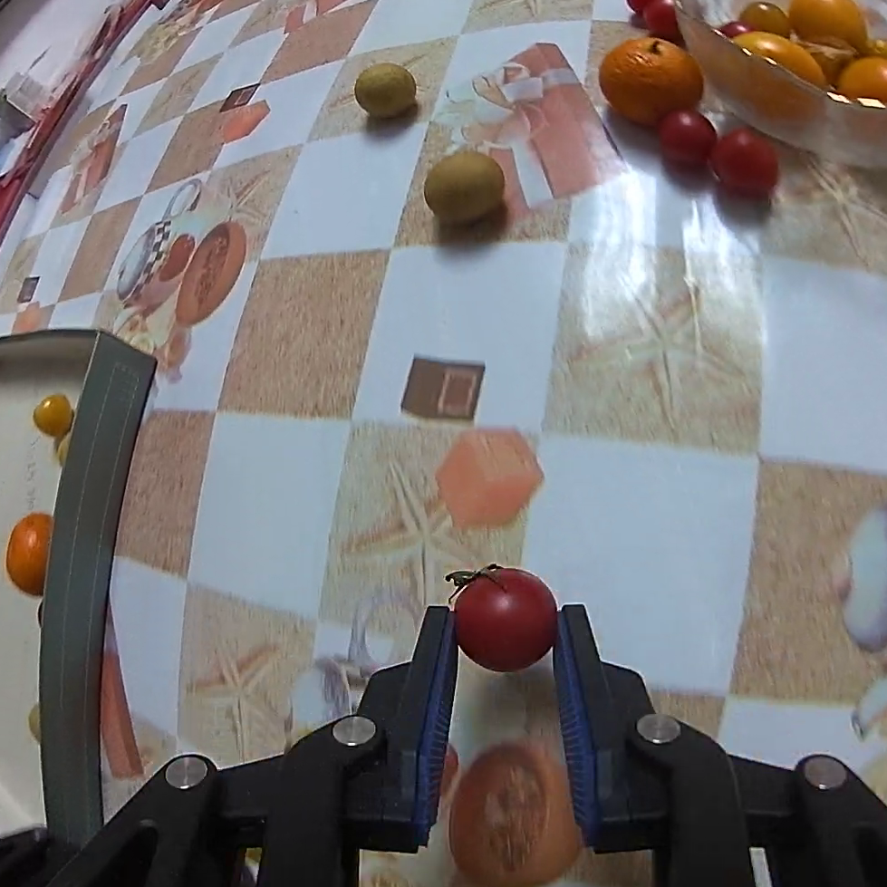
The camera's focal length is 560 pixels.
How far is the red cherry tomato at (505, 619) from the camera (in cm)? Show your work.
Real span ~ 2.3 cm
Edges: (499, 566), (512, 670)
Span in pixels = sqrt((512 - 499)**2 + (670 - 566)**2) = 105 px
Depth = focal length * real span / span in pixels = 560 * 2.3 / 105 = 12.3 cm
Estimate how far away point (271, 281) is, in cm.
20.2
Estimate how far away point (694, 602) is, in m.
0.143
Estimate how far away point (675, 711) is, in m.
0.139
